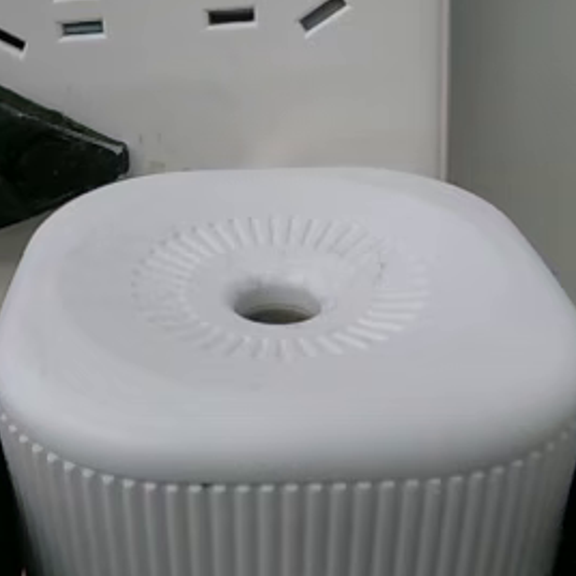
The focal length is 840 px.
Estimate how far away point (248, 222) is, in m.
0.10
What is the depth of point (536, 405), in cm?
6.8
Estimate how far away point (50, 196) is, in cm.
13.9
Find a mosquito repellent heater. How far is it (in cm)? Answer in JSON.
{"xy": [289, 420], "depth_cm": 6.5}
